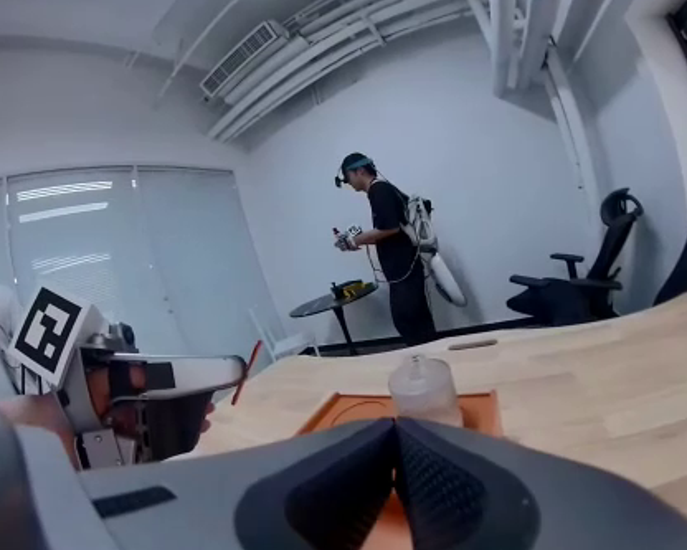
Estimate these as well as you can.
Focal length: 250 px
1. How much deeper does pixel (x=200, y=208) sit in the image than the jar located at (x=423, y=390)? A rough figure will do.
2.1 m
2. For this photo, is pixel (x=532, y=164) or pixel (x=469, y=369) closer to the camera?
pixel (x=469, y=369)
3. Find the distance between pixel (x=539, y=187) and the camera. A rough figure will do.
1.5 m
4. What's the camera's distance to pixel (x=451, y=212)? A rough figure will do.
1.9 m
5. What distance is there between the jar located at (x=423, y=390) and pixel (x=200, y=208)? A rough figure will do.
2.7 m
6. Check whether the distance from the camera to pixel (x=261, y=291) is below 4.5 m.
yes
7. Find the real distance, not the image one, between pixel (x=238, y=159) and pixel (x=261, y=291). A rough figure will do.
1.5 m
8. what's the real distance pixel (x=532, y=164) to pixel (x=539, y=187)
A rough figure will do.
0.2 m
